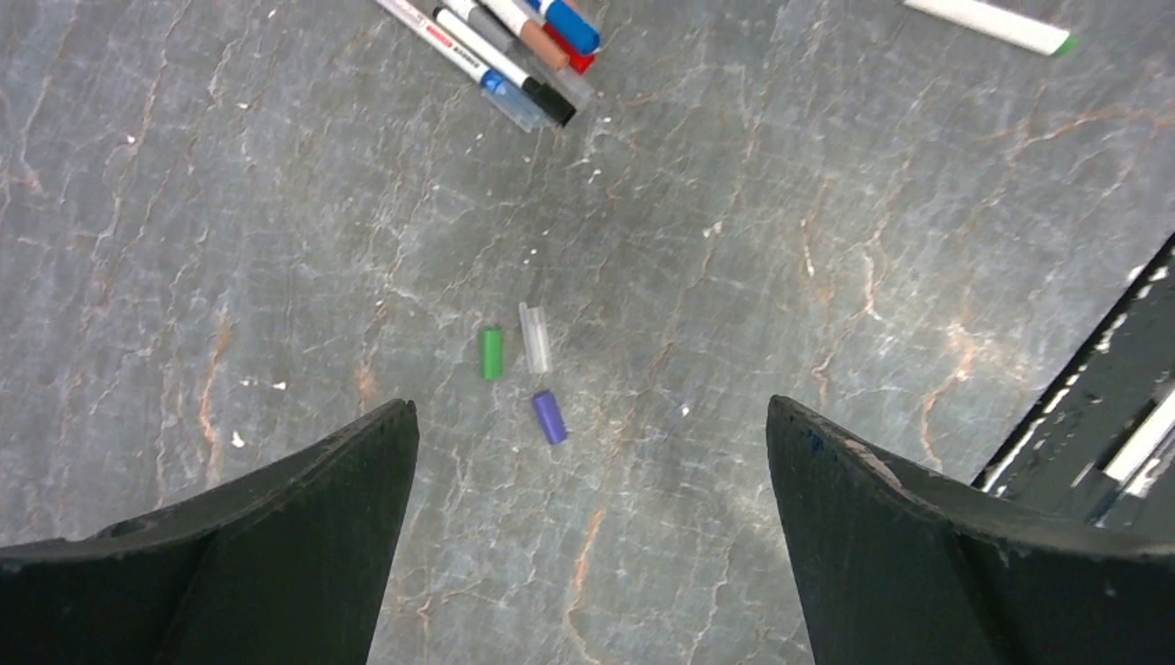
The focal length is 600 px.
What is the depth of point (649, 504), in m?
0.366
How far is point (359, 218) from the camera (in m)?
0.372
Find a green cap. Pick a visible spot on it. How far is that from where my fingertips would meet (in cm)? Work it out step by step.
Where the fingertips would meet: at (588, 409), depth ≈ 14.9 cm
Green cap: at (491, 335), depth ≈ 35.7 cm
Ahead = object depth - fingertip depth = 35.7 - 14.9 = 20.8 cm
Right of the fingertips ≈ -6.1 cm
Down from the fingertips ≈ -1.8 cm
Total distance = √(ahead² + right² + down²) = √(20.8² + (-6.1)² + (-1.8)²) = 21.8 cm
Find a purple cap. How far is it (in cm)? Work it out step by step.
Location: (545, 402)
Opposite edges: (540, 392), (558, 442)
Span in pixels = √((558 - 540)² + (442 - 392)²) = 53 px
Physical span ≈ 3.3 cm
Depth = focal length × physical span / span in pixels = 600 × 3.3 / 53 = 37.4 cm
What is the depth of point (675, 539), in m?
0.365
